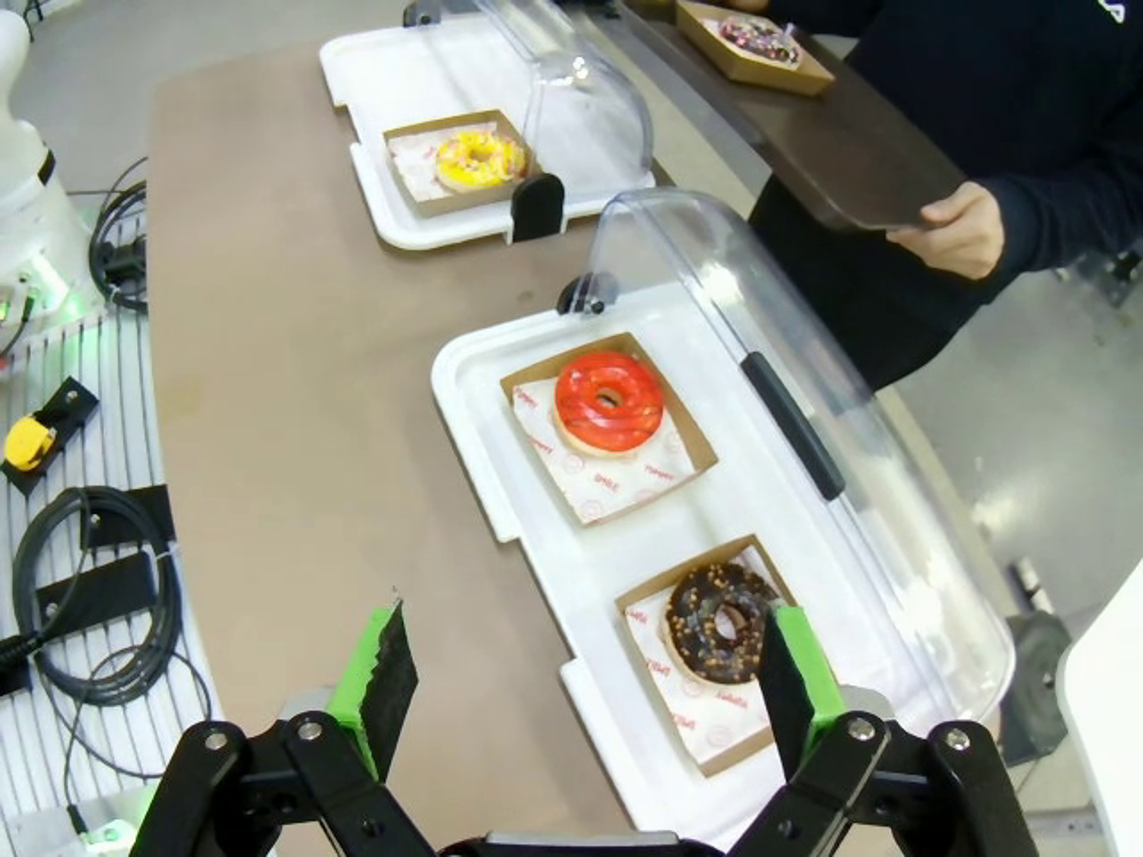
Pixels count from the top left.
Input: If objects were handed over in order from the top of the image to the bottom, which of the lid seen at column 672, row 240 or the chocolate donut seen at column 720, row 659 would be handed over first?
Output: the lid
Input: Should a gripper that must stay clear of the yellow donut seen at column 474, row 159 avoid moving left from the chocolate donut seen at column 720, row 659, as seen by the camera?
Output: yes
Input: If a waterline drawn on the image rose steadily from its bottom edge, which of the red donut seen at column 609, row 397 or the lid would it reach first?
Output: the red donut
